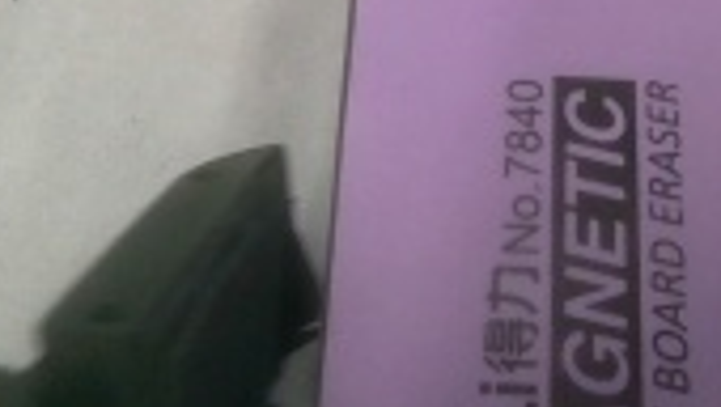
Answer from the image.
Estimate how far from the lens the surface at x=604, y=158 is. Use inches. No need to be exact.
3 in.

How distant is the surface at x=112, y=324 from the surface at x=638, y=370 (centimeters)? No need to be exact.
5 cm.

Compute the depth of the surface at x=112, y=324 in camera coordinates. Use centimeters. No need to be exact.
7 cm.

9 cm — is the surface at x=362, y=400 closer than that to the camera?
Yes.

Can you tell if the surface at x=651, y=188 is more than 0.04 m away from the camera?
Yes.

